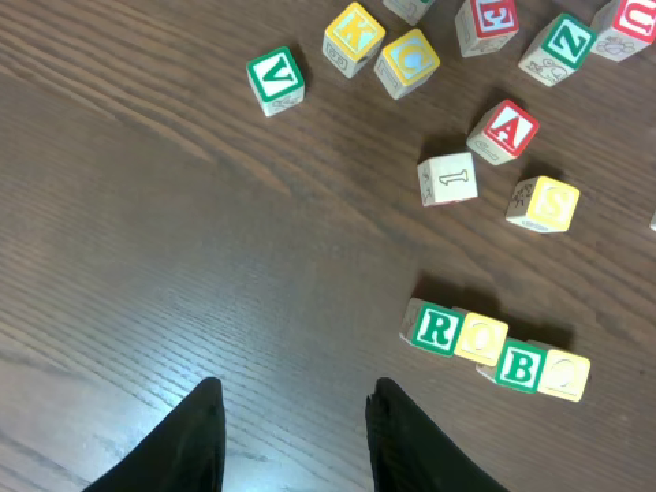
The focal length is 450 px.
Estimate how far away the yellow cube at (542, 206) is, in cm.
30.3
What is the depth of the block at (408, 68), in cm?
29.7
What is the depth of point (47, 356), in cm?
32.1
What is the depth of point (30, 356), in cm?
32.0
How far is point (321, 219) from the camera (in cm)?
32.2
